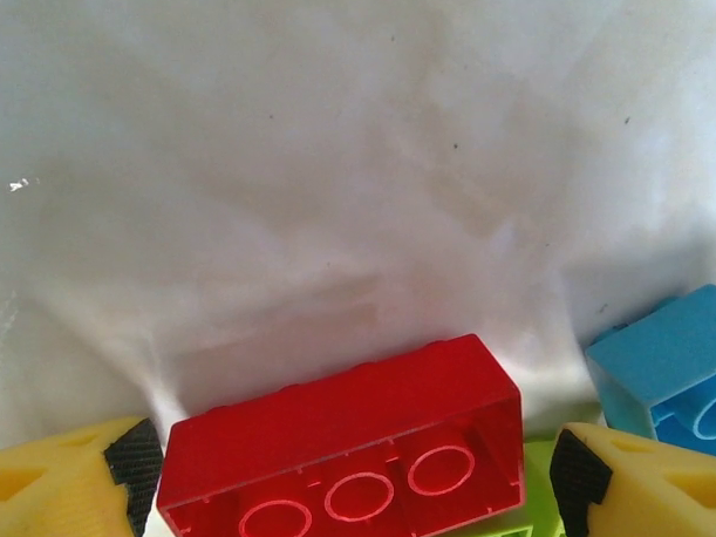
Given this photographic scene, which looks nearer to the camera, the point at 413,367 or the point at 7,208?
the point at 7,208

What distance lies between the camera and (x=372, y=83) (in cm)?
7.4

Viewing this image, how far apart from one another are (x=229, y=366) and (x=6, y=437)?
45 millimetres

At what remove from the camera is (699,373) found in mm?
88

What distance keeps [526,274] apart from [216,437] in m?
0.07

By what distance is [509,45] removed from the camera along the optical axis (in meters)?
0.08

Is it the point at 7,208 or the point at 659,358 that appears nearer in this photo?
the point at 7,208

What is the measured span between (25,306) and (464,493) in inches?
3.52

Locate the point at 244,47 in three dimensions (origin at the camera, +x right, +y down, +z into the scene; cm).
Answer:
(-1.7, -3.3, 6.8)

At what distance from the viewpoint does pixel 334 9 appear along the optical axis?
0.07 metres

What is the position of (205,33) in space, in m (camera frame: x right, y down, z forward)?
(-0.022, -0.034, 0.066)

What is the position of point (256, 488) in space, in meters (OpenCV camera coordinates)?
(-0.018, 0.039, 0.081)

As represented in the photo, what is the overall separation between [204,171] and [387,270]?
3.8cm

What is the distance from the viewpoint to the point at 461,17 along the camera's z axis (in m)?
0.07

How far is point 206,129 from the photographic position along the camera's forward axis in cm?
7.2

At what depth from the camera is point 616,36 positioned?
79 millimetres

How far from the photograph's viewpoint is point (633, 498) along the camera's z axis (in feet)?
0.22

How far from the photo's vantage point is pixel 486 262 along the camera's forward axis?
94 millimetres

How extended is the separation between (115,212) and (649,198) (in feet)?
0.34
